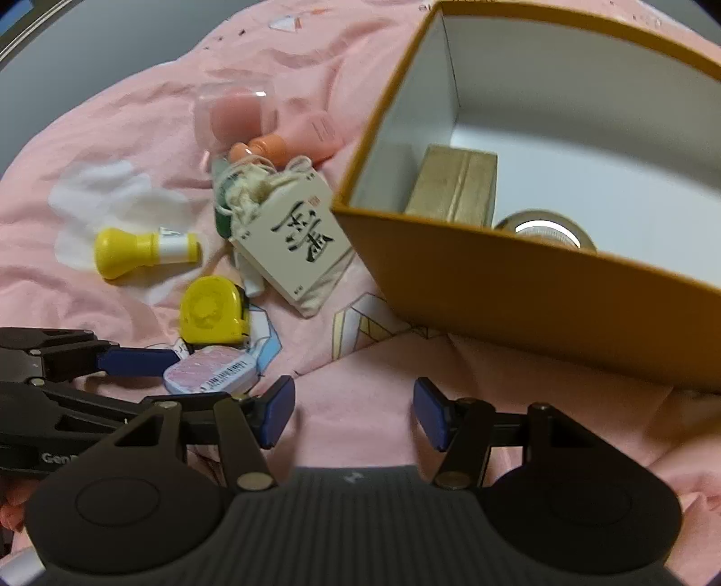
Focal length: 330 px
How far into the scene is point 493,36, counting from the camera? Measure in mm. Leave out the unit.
181
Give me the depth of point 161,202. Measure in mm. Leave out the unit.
231
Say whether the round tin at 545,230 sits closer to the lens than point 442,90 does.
Yes.
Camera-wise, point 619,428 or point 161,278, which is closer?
point 619,428
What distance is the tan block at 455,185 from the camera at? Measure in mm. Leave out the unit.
174
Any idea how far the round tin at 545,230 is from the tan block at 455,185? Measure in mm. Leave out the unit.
62
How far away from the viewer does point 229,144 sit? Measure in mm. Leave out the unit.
242
